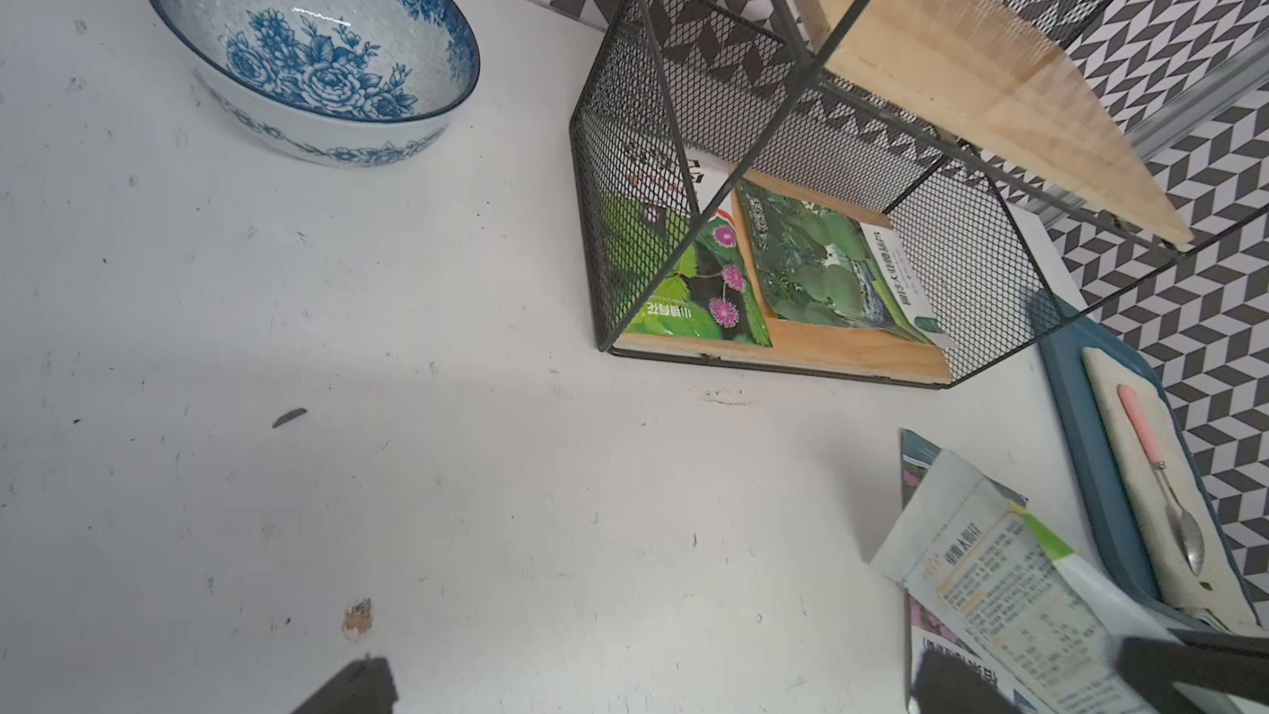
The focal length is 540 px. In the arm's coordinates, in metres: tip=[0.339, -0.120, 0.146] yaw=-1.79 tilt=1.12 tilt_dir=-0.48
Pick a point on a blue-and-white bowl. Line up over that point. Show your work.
Blue-and-white bowl: at (321, 32)
Where the gripper would land: (443, 693)
Gap right in the image ≈ -0.107 m
Gap up in the image ≈ 0.252 m
Image right, in the arm's axes = (cos(yaw), sin(yaw)) = (cos(-1.79), sin(-1.79)) = (-0.217, -0.976)
Image up, in the arm's axes = (-sin(yaw), cos(yaw)) = (0.976, -0.217)
Move = gap right * image right + gap up * image up = -0.107 * (-0.217, -0.976) + 0.252 * (0.976, -0.217) = (0.269, 0.050) m
New position = tip + move = (0.339, -0.120) + (0.269, 0.050) = (0.608, -0.070) m
Length of the move = sqrt(0.269^2 + 0.050^2) = 0.274 m
Lined up to begin with (within 0.02 m)? 0.274 >= 0.02, so no
